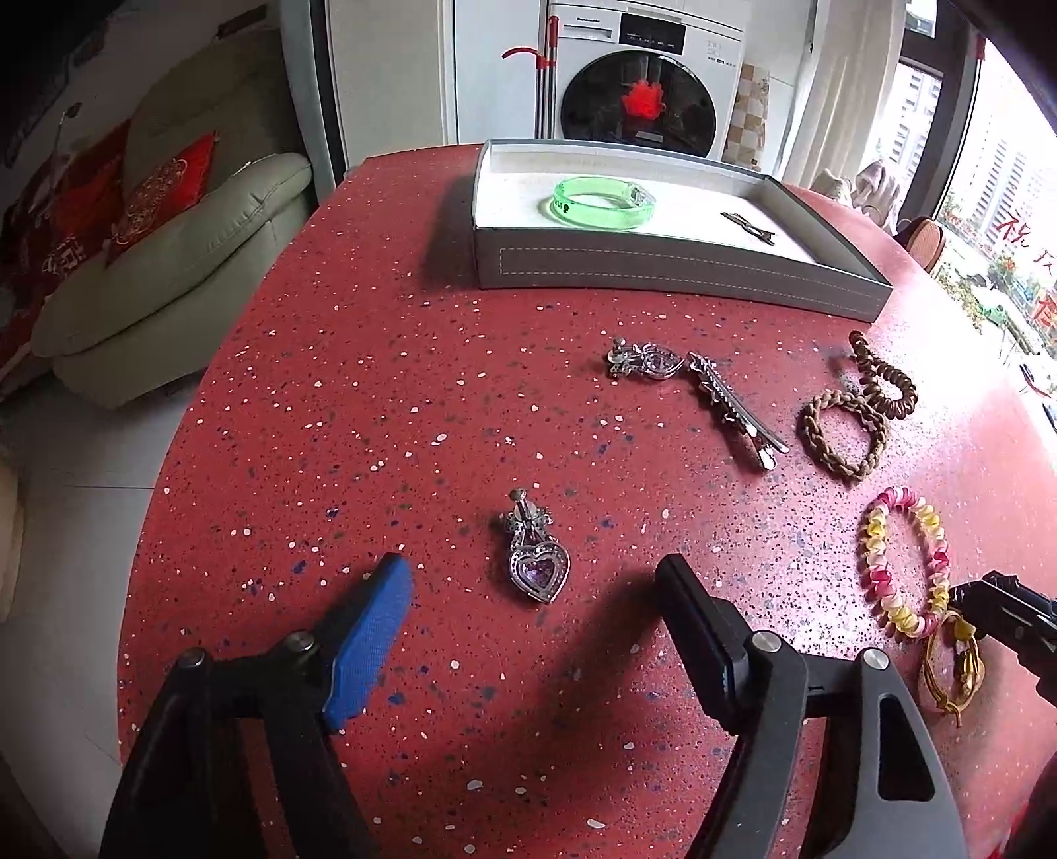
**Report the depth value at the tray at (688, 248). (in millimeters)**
Its depth is about 182 mm.

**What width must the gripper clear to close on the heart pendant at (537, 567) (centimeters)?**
I'd put it at 1.9 cm.

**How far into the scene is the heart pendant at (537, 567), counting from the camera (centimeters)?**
Somewhere near 12.1 cm.

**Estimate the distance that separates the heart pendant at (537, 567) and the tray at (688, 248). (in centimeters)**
My estimate is 17.3 cm.

